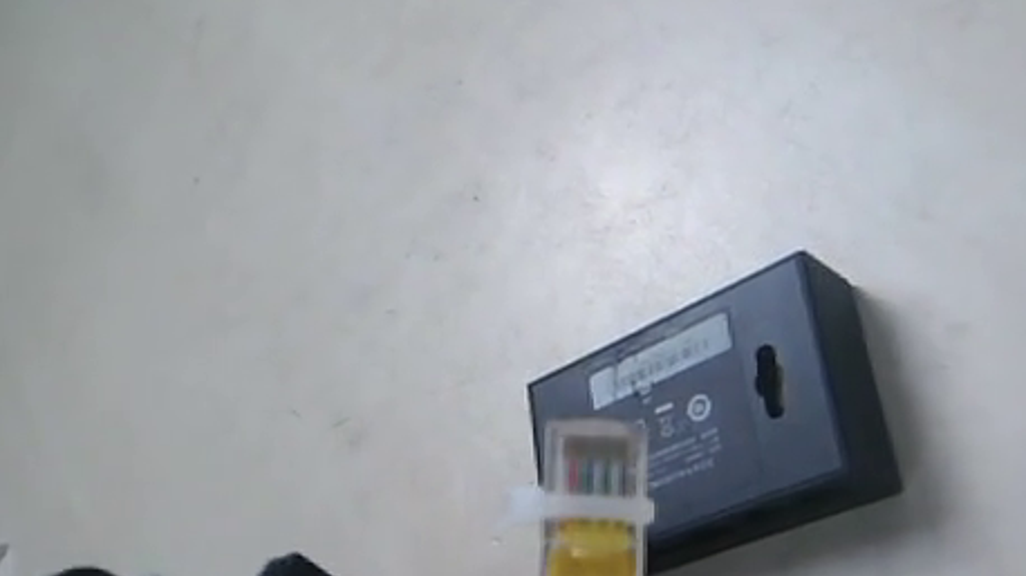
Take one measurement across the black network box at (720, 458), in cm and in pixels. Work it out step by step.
True size ≈ 5.5 cm
Opposite edges: (672, 312), (748, 542)
Size in the image = sqrt((748 - 672)^2 + (542 - 312)^2) = 242 px
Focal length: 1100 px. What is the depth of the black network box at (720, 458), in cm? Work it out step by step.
Depth = focal length * true size / size in the image = 1100 * 5.5 / 242 = 25.0 cm
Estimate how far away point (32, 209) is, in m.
0.60
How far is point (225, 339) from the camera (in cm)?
43.7
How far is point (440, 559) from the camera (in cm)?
32.6
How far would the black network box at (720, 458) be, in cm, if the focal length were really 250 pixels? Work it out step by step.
Depth = focal length * true size / size in the image = 250 * 5.5 / 242 = 5.7 cm
